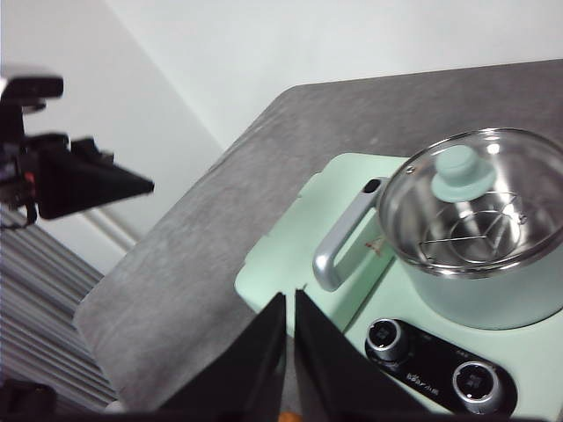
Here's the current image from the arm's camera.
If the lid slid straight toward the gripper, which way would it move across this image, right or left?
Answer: Left
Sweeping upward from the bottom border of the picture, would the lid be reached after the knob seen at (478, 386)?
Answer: Yes
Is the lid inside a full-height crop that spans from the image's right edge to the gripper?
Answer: Yes
